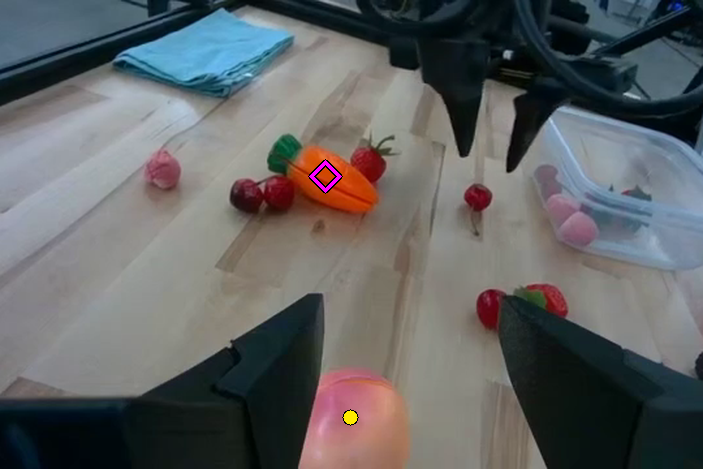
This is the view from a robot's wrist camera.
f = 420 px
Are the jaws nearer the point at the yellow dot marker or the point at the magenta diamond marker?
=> The point at the yellow dot marker
